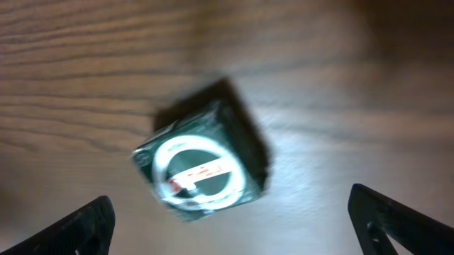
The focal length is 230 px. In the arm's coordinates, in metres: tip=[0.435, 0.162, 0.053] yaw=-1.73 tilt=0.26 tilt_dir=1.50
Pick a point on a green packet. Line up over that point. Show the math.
Green packet: pixel (201, 165)
Spot straight below the gripper: (242, 160)
Error right in the picture ≈ -0.023 m
Error up in the picture ≈ -0.004 m
Picture right, in the arm's axes = (cos(yaw), sin(yaw)) = (cos(-1.73), sin(-1.73)) = (-0.159, -0.987)
Picture up, in the arm's axes = (-sin(yaw), cos(yaw)) = (0.987, -0.159)
Move = error right × picture right + error up × picture up = -0.023 × (-0.159, -0.987) + (-0.004) × (0.987, -0.159) = (0.000, 0.023) m
New position = tip + move = (0.435, 0.162) + (0.000, 0.023) = (0.435, 0.185) m
Length of the move = √(0.000² + 0.023²) = 0.023 m
Lined up to begin with (within 0.02 m)? 0.023 ≥ 0.02, so no
